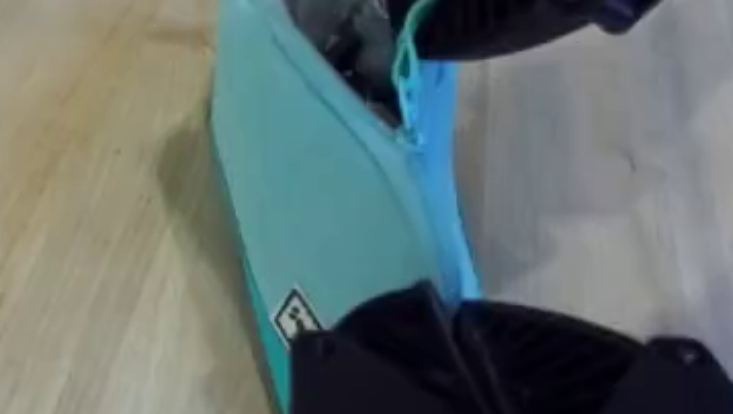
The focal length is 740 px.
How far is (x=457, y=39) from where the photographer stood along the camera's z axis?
0.221 meters

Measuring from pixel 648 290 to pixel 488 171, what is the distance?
89 mm

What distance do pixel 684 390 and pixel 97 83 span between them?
31.3 cm

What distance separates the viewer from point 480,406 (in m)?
0.124

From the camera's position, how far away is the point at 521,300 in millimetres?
328

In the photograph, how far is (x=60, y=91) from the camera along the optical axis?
1.159 feet

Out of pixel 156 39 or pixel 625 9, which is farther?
pixel 156 39

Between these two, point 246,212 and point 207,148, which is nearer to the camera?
point 246,212

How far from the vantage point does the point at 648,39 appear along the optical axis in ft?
1.523

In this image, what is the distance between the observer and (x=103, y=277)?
0.294 meters

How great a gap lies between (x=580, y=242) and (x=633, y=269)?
0.083 ft

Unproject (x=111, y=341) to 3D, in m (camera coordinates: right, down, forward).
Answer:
(-0.099, 0.052, 0.278)

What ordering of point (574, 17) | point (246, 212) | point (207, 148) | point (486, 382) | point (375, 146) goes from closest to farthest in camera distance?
point (486, 382)
point (574, 17)
point (375, 146)
point (246, 212)
point (207, 148)

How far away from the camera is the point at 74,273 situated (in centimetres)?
29.3

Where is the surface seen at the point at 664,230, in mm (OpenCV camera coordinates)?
(139, 12, 370)

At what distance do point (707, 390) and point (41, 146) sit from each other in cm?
29.4

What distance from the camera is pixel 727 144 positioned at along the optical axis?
418 mm

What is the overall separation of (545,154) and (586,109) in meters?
0.047

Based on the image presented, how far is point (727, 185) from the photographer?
397 millimetres

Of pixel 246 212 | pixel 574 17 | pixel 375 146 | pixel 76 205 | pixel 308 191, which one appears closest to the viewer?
pixel 574 17

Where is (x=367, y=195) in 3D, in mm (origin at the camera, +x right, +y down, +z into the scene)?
(0, -3, 214)

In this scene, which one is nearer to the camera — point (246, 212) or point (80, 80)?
point (246, 212)
